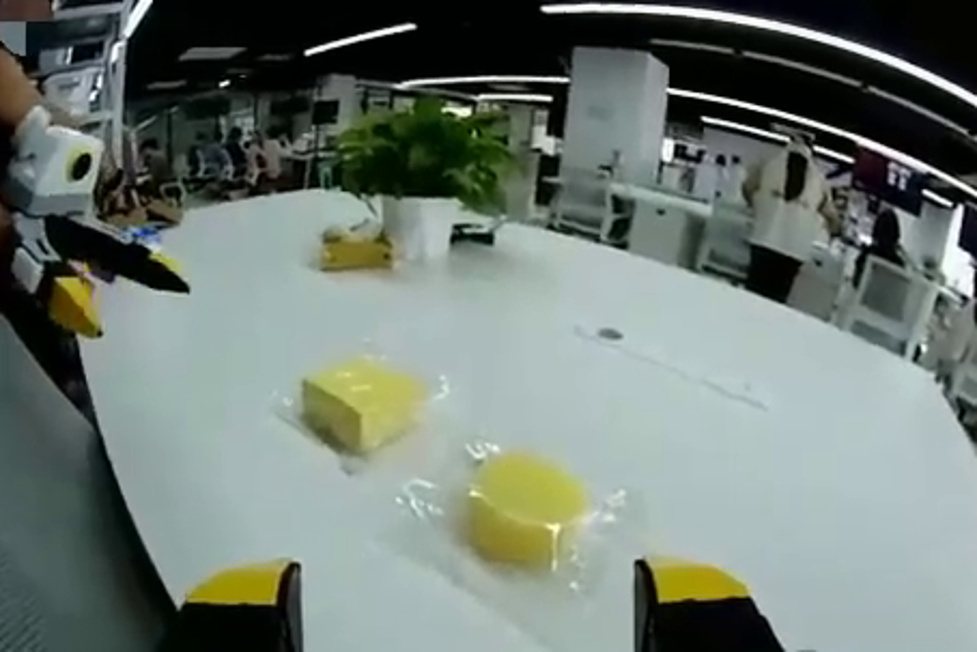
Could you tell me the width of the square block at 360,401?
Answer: 9.6 cm, roughly.
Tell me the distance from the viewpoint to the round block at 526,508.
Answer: Maybe 27.4 cm.
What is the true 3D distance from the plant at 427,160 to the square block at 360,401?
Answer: Somewhere around 53.7 cm.
